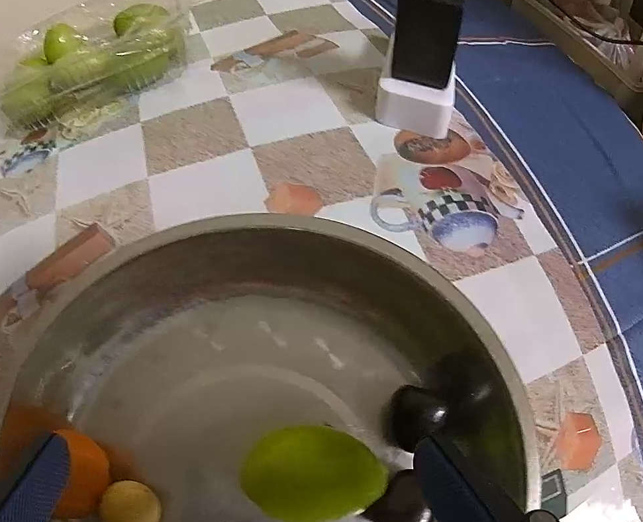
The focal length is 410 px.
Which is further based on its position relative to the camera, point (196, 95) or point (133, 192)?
point (196, 95)

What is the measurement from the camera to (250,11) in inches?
13.65

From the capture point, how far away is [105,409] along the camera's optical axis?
0.530ft

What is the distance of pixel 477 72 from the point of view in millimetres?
301

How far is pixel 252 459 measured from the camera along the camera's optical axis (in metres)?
0.131

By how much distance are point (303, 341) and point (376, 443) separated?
0.057 meters

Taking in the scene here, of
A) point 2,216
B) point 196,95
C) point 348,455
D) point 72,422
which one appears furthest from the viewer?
point 196,95

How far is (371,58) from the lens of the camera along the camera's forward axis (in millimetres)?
301

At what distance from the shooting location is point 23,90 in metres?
0.234

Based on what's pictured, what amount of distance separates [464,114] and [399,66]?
0.227 ft

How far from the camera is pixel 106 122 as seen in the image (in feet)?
0.869

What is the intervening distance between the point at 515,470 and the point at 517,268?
112mm

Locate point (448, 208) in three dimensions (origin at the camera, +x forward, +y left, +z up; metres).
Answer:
(0.224, -0.073, 0.031)

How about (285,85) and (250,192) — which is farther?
(285,85)

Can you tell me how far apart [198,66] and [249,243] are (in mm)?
204

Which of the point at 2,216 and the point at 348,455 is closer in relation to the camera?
the point at 348,455

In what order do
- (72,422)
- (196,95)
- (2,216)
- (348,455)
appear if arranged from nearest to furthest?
(348,455)
(72,422)
(2,216)
(196,95)

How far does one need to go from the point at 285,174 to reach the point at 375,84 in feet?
0.374

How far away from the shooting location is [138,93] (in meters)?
0.281

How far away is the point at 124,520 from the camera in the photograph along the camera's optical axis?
4.82 inches

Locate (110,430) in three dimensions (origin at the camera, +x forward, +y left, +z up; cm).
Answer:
(15.7, 9.6, -7.8)

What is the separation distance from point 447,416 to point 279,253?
3.96 inches

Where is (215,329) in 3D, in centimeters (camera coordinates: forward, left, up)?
(18.3, 4.9, -3.2)
